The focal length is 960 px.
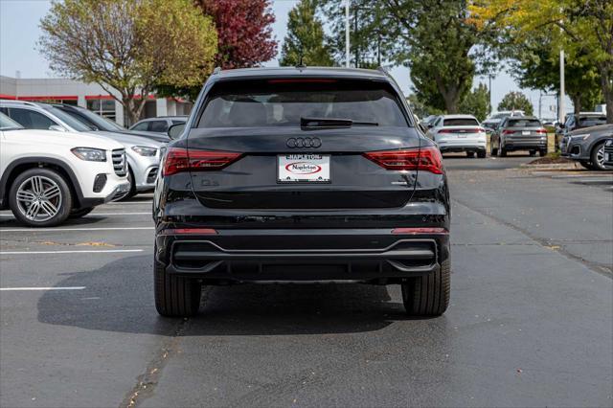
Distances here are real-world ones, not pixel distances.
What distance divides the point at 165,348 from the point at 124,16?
3511 cm

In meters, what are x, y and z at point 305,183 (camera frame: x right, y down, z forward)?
(-0.01, -0.13, 5.92)

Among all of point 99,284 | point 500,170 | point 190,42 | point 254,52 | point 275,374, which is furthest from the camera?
point 254,52

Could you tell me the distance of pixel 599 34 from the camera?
28.3 meters

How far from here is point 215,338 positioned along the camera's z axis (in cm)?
628

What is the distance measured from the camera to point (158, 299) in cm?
671

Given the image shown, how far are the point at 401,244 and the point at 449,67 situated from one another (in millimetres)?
42723

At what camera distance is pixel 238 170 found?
19.5ft

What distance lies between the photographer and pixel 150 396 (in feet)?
16.3

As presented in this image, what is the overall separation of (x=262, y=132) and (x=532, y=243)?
226 inches

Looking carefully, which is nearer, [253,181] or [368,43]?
[253,181]

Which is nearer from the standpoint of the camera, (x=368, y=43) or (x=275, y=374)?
(x=275, y=374)

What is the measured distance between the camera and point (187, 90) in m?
54.1

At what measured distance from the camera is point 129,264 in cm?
948

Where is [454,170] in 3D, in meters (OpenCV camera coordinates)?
(4.31, -0.99, 28.06)

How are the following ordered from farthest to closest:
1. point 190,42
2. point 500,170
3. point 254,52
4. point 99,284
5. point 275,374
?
point 254,52
point 190,42
point 500,170
point 99,284
point 275,374

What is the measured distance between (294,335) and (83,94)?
7294cm

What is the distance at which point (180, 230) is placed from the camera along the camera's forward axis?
6004 mm

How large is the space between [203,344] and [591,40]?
2551 cm

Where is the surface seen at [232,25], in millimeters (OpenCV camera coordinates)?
(-4058, -9765, 52656)

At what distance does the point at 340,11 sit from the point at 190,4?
32.2 ft

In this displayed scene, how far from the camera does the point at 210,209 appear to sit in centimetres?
597
